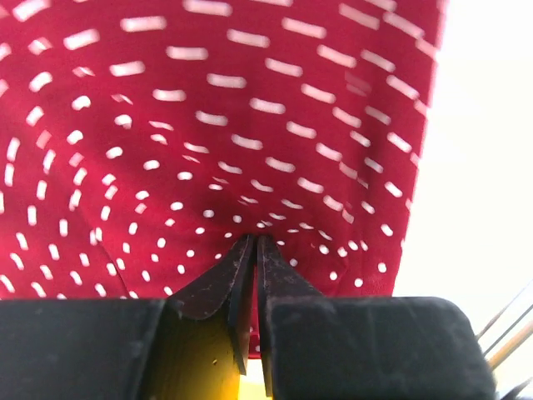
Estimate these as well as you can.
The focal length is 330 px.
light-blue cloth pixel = no light-blue cloth in view
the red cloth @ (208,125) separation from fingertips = 5.8 centimeters
